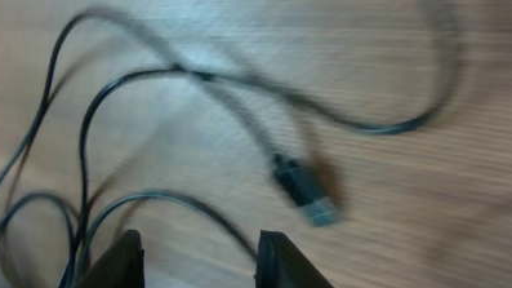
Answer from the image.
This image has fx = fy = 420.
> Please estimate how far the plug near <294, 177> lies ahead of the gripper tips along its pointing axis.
7.2cm
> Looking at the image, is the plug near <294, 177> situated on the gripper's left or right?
right
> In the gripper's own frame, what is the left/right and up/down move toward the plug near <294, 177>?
right by 3.6cm, down by 3.1cm
